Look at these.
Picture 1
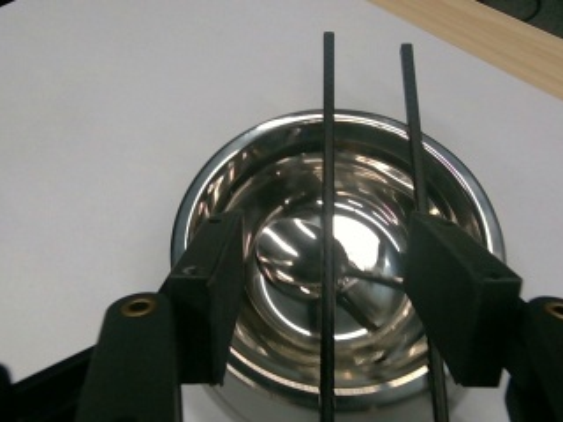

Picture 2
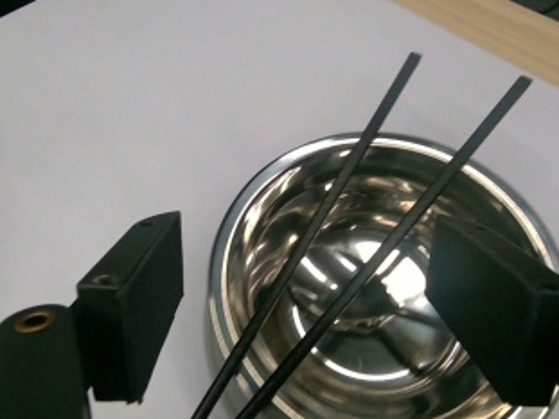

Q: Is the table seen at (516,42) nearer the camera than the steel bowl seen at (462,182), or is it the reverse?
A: The nearer one is the steel bowl.
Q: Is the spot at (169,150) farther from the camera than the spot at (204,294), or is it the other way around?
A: The spot at (169,150), by depth.
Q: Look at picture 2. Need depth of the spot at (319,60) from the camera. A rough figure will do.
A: That's 29cm.
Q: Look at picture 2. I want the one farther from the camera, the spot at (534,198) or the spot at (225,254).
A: The more distant is the spot at (534,198).
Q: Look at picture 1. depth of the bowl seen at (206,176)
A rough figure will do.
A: The depth is 18cm.
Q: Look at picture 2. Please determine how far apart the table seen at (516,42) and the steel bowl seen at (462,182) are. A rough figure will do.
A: Roughly 22cm.
